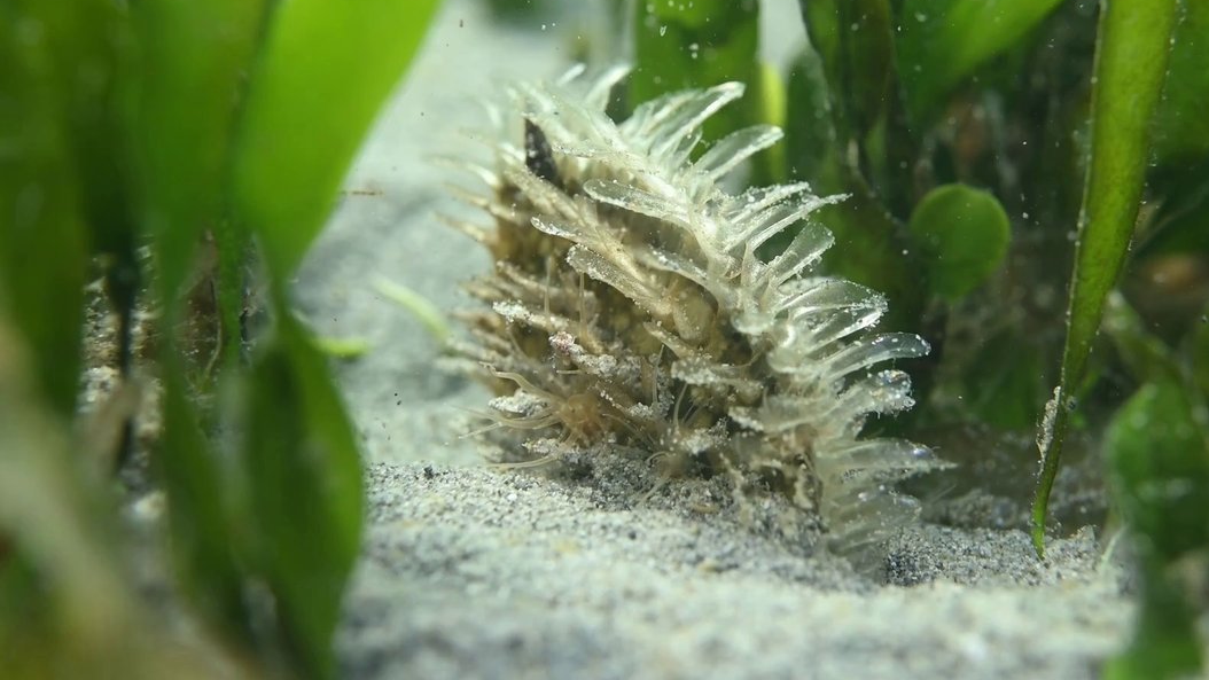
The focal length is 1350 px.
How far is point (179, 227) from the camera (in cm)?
11.0
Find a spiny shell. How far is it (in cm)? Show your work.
Location: (683, 309)
Endpoints: (502, 150), (917, 512)
Apparent size = √((917 − 502)² + (512 − 150)²) = 551 px
Real size ≈ 6.0 cm
Distance from the camera = focal length × real size / apparent size = 1350 × 6.0 / 551 = 14.7 cm
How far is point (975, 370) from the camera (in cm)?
19.0
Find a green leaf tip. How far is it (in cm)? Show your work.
Location: (959, 239)
Endpoints: (956, 299), (962, 185)
Apparent size = √((962 − 956)² + (299 − 185)²) = 114 px
Real size ≈ 1.4 cm
Distance from the camera = focal length × real size / apparent size = 1350 × 1.4 / 114 = 16.6 cm
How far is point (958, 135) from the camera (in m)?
0.197
